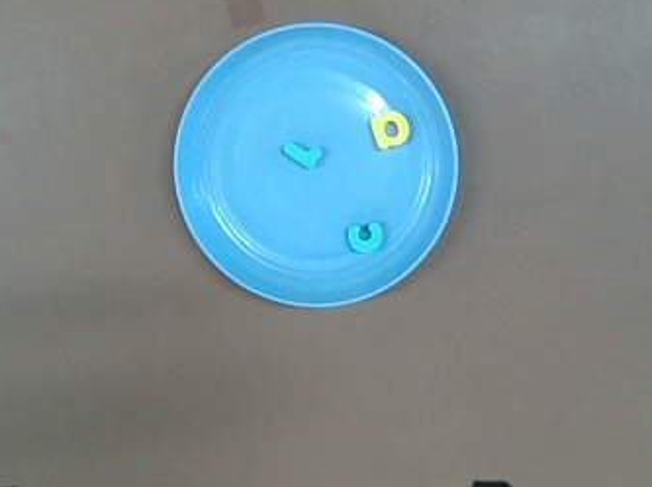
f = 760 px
**Can you estimate how wide the blue plate near (255, 227) actually is? Round it.**
20cm

